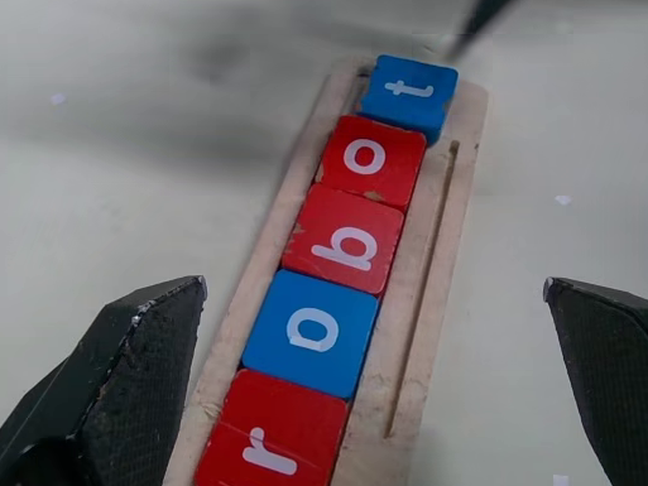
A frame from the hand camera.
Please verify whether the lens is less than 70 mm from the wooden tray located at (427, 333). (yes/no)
no
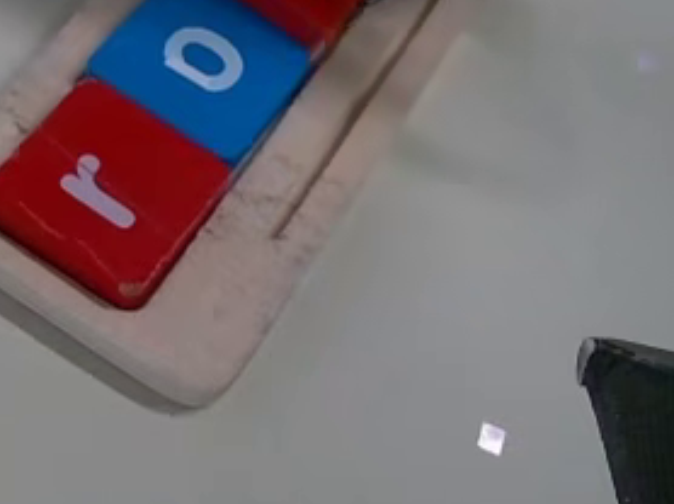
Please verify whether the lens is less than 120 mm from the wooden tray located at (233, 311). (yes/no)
no
